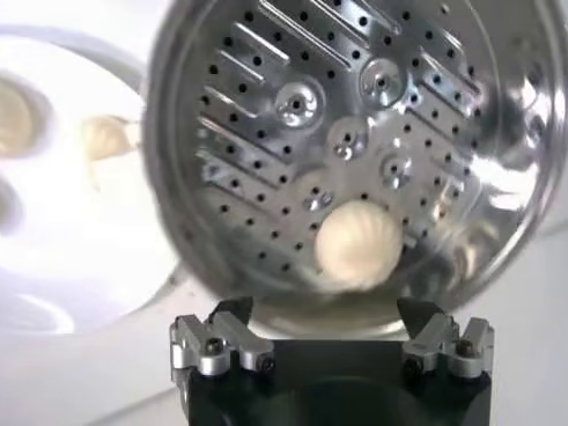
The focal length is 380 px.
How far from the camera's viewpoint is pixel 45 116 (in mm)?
408

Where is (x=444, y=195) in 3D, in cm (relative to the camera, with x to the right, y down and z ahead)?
(14.8, -1.6, 34.3)

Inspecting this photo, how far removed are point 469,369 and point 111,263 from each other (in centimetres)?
42.1

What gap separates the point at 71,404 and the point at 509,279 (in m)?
0.643

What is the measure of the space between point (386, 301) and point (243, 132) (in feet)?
0.597

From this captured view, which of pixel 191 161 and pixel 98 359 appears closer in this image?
pixel 191 161

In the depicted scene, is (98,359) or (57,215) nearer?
(57,215)

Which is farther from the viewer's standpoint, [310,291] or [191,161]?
[310,291]

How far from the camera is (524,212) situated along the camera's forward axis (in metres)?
0.285

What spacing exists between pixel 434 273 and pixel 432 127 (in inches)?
4.98

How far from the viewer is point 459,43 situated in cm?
30.4

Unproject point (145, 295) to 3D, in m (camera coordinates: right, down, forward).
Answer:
(-0.165, 0.099, 0.468)

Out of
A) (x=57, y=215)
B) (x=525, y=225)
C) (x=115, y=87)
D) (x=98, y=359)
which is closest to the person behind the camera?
(x=525, y=225)

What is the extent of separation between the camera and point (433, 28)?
0.299 metres

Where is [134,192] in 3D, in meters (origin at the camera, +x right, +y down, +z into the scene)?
(-0.099, -0.013, 0.262)

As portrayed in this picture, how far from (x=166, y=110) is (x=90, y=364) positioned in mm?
393

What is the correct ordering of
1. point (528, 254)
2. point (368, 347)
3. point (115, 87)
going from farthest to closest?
point (528, 254) > point (115, 87) > point (368, 347)

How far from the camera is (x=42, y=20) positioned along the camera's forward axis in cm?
38.8

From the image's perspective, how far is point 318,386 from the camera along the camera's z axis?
0.135 metres

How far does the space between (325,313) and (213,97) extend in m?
0.190

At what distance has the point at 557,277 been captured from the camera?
57.9cm

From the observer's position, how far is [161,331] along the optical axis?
0.500 meters

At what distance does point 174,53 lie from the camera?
23.6 cm
